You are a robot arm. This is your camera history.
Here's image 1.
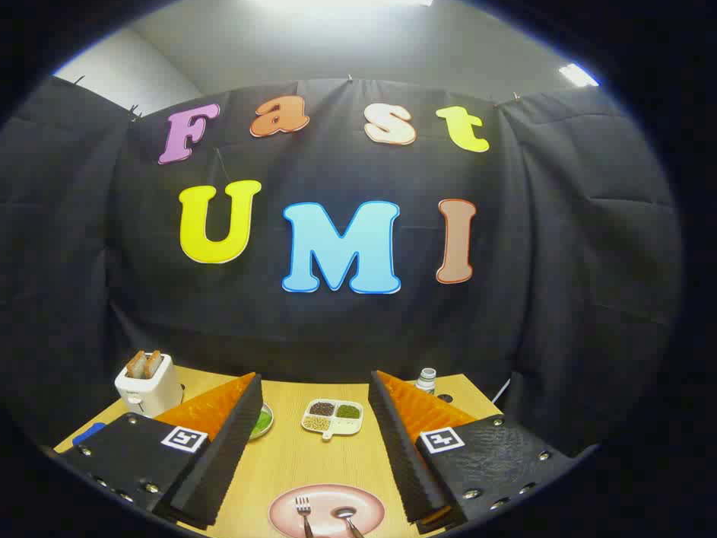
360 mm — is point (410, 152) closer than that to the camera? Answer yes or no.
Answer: no
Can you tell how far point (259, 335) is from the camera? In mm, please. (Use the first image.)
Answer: 730 mm
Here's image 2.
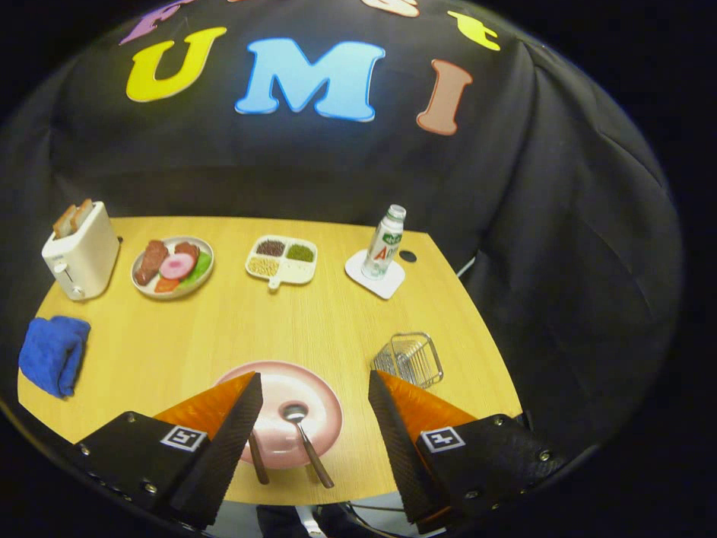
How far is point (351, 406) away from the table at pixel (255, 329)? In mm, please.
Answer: 225 mm
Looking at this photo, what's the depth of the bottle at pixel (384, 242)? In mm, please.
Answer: 533 mm
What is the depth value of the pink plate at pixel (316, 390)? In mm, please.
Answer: 328 mm
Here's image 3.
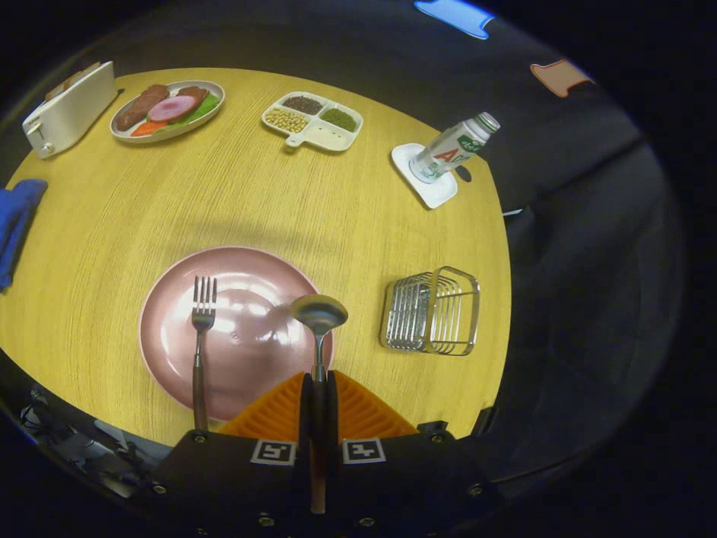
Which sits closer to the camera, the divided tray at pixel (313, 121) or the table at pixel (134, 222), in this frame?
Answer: the table
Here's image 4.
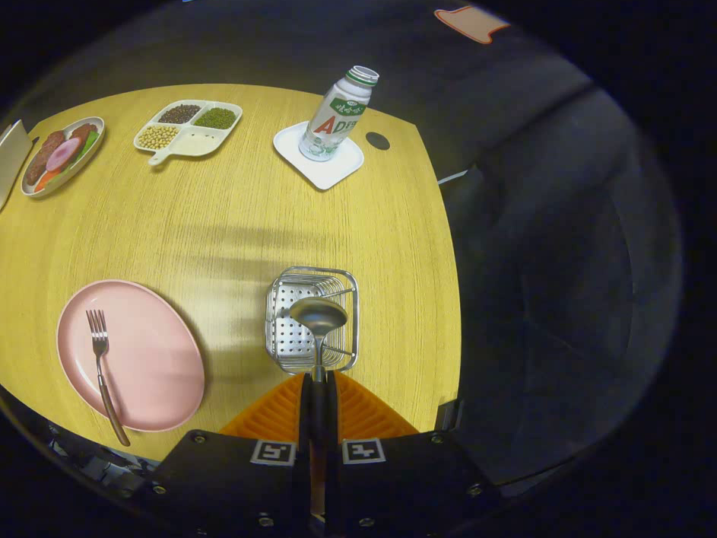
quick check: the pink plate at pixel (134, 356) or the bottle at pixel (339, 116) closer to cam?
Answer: the pink plate
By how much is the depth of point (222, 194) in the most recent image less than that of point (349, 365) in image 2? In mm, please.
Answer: 110 mm
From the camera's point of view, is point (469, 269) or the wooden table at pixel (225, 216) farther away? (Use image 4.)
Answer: point (469, 269)
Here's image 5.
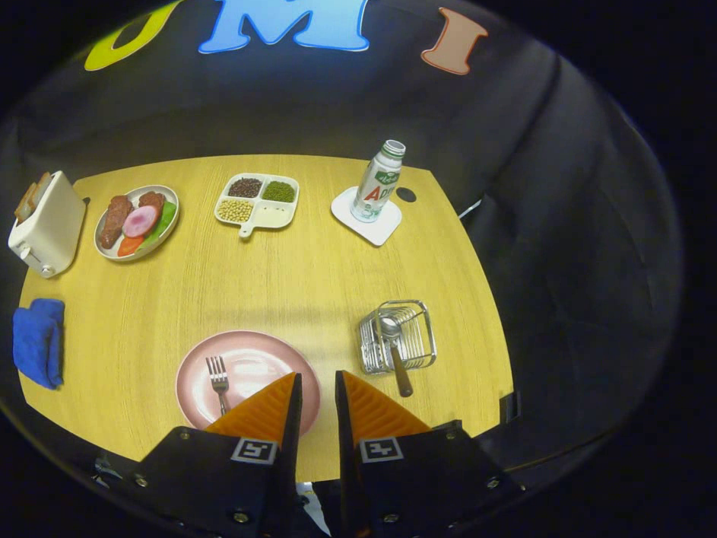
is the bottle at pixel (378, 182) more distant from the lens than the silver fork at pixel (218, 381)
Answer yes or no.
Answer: yes
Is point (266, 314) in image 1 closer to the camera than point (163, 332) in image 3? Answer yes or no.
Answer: no
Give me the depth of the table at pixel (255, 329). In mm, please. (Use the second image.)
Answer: 405 mm
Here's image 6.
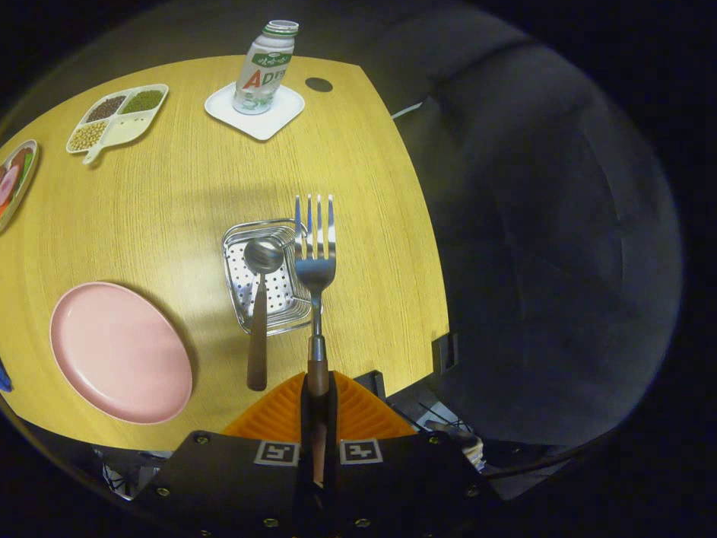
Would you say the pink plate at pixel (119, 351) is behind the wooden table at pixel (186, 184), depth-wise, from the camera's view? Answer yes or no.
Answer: no
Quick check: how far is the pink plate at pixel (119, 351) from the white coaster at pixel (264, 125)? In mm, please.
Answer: 397 mm
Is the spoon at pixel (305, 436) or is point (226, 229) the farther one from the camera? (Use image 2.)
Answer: point (226, 229)
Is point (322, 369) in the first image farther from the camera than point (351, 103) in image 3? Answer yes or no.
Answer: yes
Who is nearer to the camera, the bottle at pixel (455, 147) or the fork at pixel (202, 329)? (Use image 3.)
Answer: the fork
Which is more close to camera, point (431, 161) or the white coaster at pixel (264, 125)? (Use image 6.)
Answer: the white coaster at pixel (264, 125)
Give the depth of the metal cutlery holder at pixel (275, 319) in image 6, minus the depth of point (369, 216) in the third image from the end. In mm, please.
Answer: -101 mm
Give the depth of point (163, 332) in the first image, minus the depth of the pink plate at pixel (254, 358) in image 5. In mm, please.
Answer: 386 mm
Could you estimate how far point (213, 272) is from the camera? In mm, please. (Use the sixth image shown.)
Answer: 251 mm
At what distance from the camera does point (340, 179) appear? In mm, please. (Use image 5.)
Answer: 587 mm
